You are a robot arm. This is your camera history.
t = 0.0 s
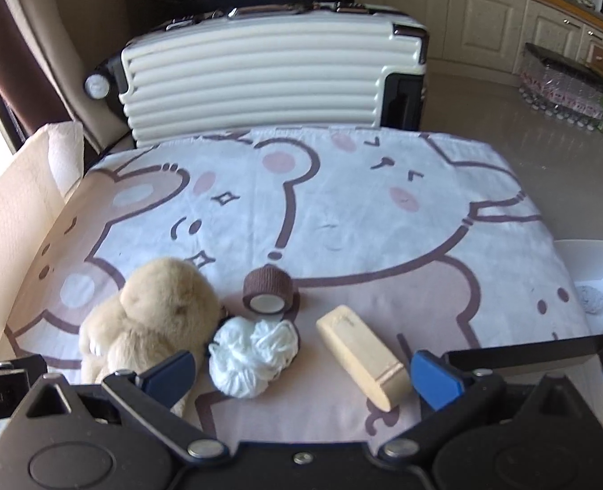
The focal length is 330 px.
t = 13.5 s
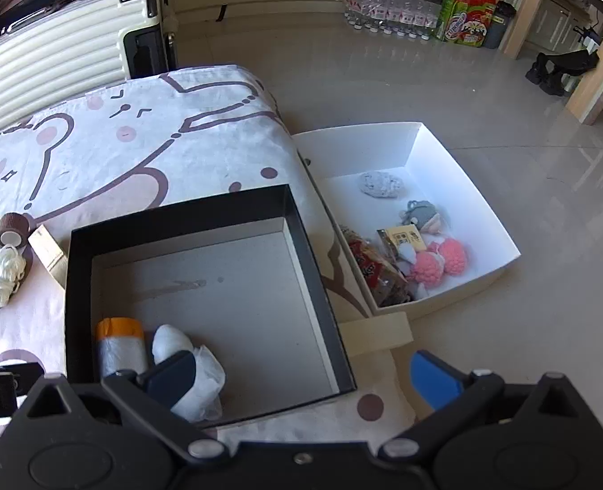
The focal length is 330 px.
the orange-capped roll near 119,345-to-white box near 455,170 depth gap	30.0 cm
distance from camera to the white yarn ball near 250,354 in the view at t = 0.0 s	23.7 cm
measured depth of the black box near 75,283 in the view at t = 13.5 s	22.7 cm
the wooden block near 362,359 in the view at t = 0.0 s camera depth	22.6 cm
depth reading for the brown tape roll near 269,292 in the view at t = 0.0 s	27.5 cm
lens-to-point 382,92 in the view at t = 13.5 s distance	86.0 cm
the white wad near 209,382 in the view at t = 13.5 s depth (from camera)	20.7 cm
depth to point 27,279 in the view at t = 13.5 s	28.3 cm
